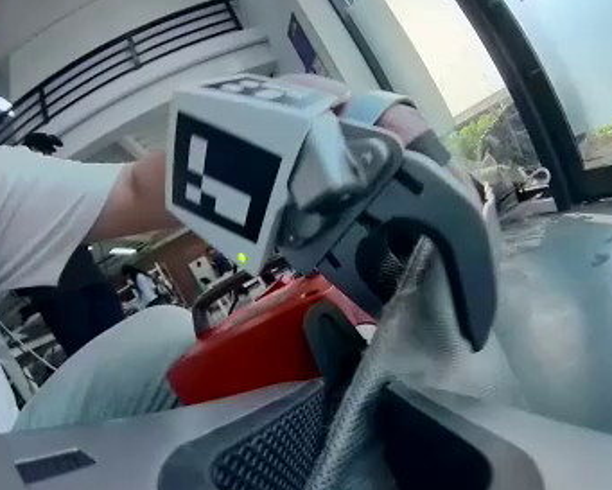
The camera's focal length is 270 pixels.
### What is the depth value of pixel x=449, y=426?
6.3 centimeters

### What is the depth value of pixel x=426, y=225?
11.6 centimeters

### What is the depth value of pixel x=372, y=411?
9.5 centimeters

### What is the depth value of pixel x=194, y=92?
9.9 centimeters

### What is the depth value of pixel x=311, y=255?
16.0 centimeters

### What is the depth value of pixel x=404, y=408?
8.4 centimeters

